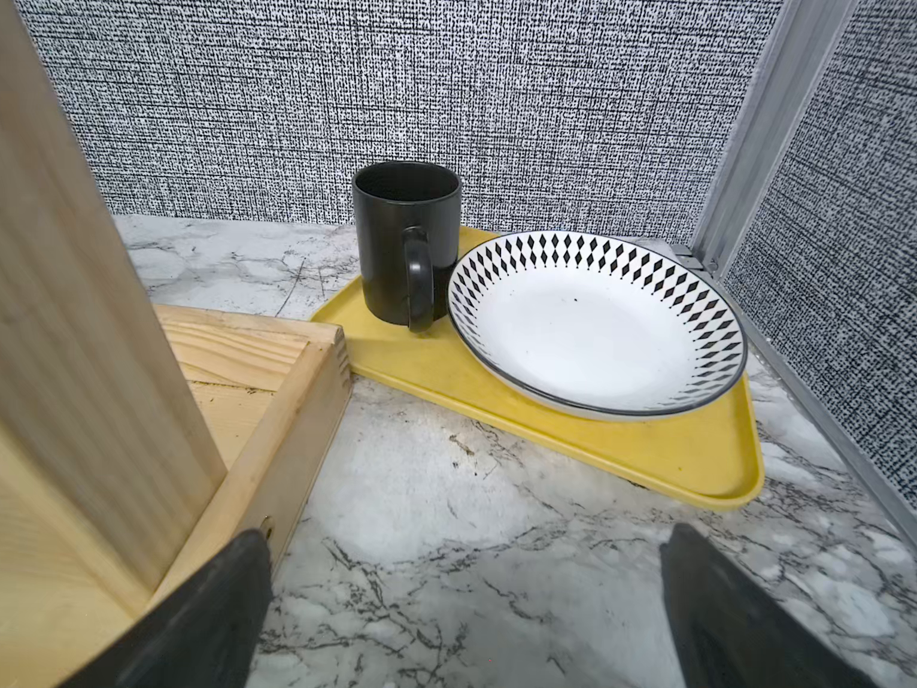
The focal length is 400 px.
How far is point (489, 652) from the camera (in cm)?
16.1
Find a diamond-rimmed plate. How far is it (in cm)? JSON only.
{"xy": [583, 317], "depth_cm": 32.0}
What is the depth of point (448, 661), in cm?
15.8
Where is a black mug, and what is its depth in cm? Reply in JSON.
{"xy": [408, 205], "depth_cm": 25.4}
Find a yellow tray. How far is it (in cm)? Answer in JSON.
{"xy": [691, 454], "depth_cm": 23.1}
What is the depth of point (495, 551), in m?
0.189
